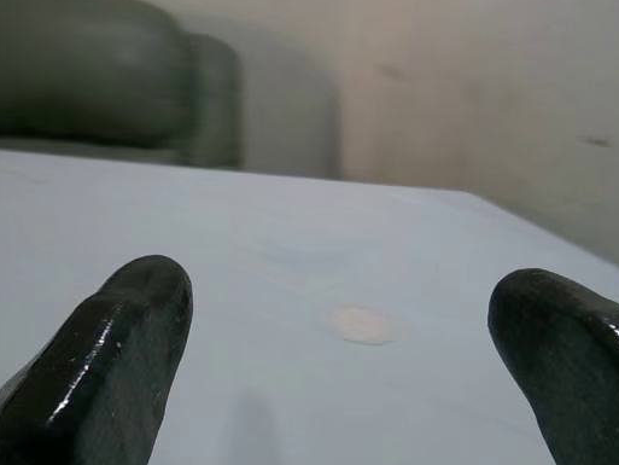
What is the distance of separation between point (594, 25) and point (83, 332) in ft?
3.282

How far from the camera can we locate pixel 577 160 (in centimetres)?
84.4

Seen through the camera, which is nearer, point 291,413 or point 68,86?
point 291,413

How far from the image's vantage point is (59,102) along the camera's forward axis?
959 millimetres

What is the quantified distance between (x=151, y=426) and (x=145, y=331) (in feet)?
0.057

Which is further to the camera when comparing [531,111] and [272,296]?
[531,111]

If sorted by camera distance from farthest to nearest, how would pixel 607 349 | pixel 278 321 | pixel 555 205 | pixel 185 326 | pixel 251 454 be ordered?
pixel 555 205 → pixel 278 321 → pixel 251 454 → pixel 185 326 → pixel 607 349

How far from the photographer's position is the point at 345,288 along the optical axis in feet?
1.317

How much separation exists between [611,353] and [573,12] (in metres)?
0.968

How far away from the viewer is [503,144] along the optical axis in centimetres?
91.7

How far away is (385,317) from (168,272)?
0.959 feet

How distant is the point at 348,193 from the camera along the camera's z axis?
843 millimetres

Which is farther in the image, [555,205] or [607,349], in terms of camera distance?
[555,205]

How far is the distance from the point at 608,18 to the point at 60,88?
1.008m

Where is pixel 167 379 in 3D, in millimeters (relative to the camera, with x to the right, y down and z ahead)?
(-25, 26, 86)

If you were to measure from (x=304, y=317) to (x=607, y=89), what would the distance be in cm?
77.0

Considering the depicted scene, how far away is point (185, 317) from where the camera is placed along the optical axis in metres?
0.095

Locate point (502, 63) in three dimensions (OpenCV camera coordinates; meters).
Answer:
(0.363, -0.318, 0.921)

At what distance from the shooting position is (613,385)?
67 millimetres

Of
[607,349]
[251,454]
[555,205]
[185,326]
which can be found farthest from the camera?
[555,205]

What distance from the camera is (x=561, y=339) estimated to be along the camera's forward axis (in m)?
0.078

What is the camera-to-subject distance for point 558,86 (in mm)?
856

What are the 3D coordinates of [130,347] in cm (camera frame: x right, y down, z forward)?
(-2.5, 1.6, 6.9)
